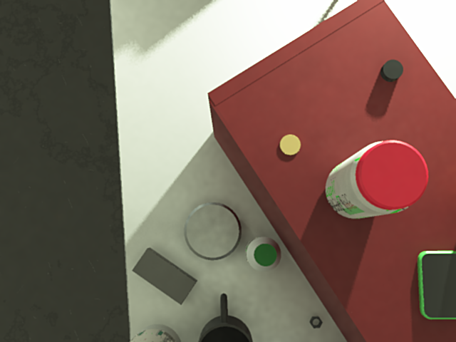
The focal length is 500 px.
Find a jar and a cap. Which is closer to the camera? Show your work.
Jar: at (377, 180), depth ≈ 42.6 cm
Cap: at (391, 70), depth ≈ 57.4 cm
Depths: 42.6 < 57.4
Closer: jar
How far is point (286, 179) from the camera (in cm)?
57.0
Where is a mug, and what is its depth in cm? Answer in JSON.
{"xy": [225, 331], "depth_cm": 74.6}
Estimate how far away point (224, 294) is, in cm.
70.8
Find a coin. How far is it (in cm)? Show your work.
Pixel: (290, 144)
Opposite edges: (283, 151), (297, 137)
Size in pixels = √((297 - 283)² + (151 - 137)²) = 20 px
Physical size ≈ 2.3 cm
Distance = focal length · physical size / size in pixels = 500 · 2.3 / 20 = 57.5 cm
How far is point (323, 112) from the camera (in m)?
0.580
